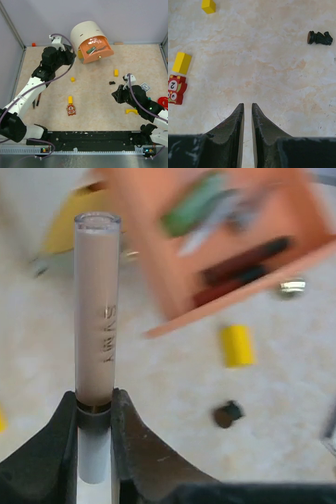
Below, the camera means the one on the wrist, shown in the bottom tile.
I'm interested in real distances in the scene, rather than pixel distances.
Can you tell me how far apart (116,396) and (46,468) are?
0.198ft

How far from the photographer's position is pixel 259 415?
1.737 feet

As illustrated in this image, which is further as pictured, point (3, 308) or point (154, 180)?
point (3, 308)

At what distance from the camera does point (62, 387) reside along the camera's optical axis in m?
0.39

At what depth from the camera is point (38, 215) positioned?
0.959 feet

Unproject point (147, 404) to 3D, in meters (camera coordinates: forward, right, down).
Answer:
(0.443, -0.024, 0.076)

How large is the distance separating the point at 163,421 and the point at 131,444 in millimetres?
362

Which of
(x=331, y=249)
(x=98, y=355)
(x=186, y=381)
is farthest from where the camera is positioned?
(x=186, y=381)

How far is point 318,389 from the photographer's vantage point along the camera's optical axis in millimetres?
607

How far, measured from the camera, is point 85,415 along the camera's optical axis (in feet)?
0.42

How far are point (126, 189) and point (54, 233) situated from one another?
0.07 metres

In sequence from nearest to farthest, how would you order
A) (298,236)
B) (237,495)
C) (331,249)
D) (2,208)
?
(237,495), (331,249), (298,236), (2,208)

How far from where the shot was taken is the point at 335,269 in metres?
0.73

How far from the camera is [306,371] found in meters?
0.61

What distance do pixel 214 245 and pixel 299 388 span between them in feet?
1.11

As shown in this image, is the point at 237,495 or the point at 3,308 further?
the point at 3,308

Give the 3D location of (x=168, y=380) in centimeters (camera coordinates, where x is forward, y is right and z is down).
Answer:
(46.8, -0.2, 5.1)

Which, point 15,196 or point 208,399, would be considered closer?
point 15,196

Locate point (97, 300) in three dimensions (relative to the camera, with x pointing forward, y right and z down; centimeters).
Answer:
(11.2, -2.0, -1.0)

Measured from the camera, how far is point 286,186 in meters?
0.38

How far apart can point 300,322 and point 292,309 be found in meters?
0.02

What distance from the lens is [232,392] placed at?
0.52 meters

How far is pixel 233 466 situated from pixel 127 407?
0.39m
